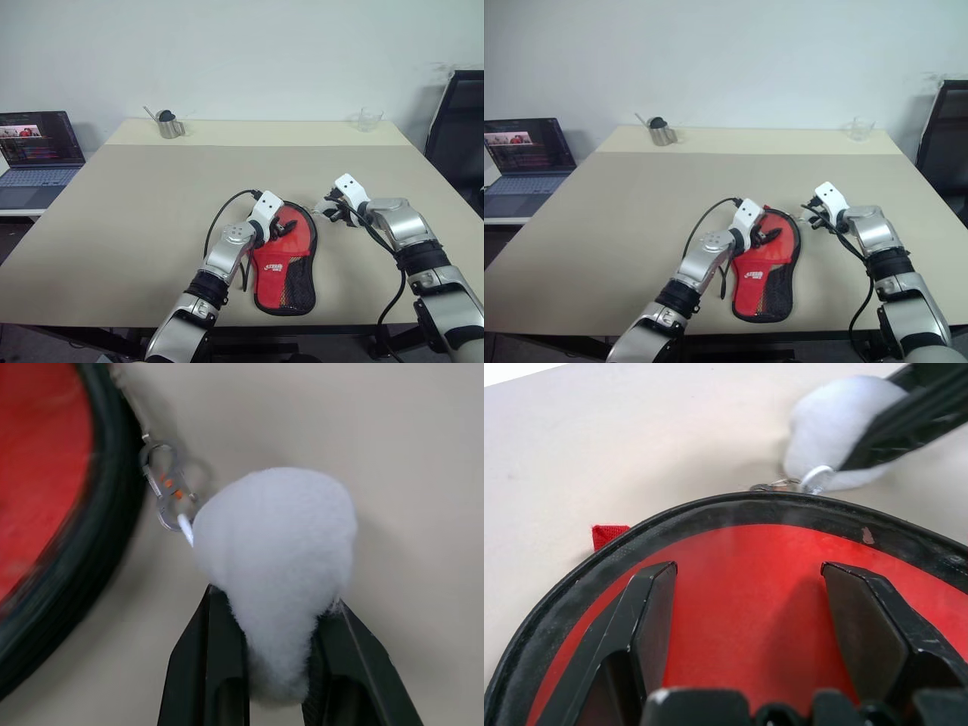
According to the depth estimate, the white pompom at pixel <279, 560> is 6.7 cm from the camera.
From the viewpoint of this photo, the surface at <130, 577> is 12.6 cm away.
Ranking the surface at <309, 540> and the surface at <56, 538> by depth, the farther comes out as the surface at <56, 538>.
